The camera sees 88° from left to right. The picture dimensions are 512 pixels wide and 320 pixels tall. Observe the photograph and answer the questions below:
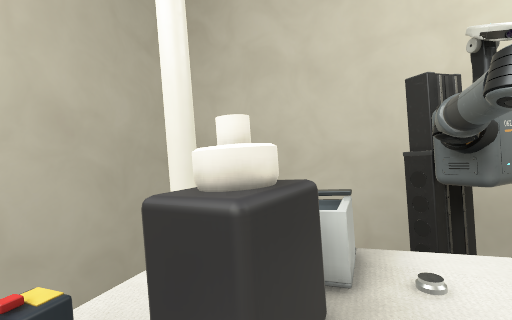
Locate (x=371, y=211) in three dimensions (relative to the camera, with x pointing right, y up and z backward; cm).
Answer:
(92.2, -41.1, -210.7)

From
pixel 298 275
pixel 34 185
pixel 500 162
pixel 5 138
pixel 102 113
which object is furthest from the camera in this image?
pixel 102 113

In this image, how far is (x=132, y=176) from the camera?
7.298ft

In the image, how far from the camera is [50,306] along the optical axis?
0.28m

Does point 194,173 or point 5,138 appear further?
point 5,138

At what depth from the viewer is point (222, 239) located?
9.26 inches

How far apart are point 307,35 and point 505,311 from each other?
2.28 m

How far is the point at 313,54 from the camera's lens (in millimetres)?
2236

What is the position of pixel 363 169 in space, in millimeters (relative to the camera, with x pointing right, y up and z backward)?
(862, -76, -2118)

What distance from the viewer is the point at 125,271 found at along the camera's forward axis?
6.900ft

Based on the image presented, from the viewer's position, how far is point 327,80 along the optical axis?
7.216ft

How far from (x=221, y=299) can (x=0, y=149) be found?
1824 mm

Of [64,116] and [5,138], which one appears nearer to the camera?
[5,138]

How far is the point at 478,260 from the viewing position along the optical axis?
0.52 meters

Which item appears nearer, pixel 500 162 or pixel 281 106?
pixel 500 162

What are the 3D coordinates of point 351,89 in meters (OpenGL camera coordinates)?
(0.770, 0.568, -2.129)

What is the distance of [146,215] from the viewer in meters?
0.30

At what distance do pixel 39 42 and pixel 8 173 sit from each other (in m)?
0.83

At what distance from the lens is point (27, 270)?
4.971ft

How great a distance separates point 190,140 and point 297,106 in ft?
6.02

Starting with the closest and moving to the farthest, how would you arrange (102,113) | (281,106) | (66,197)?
(66,197)
(102,113)
(281,106)

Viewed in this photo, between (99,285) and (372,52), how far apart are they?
105.60 inches

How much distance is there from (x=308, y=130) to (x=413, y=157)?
135.5 cm
